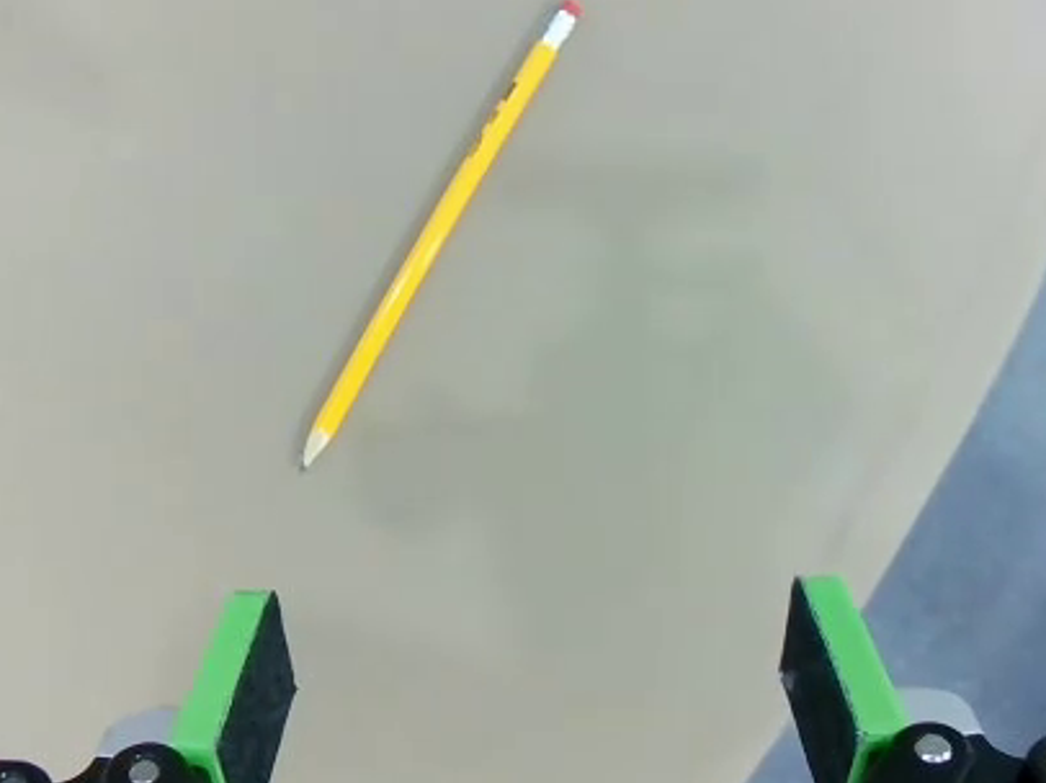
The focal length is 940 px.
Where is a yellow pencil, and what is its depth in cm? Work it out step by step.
Pixel: (542, 55)
Opposite edges: (302, 461), (572, 1)
Size in the image = √((572 - 302)² + (461 - 1)²) = 533 px
Real size ≈ 18.2 cm
Distance = focal length × real size / size in the image = 940 × 18.2 / 533 = 32.1 cm
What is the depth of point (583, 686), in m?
0.357
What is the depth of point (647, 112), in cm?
31.9
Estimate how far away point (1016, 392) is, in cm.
143.1
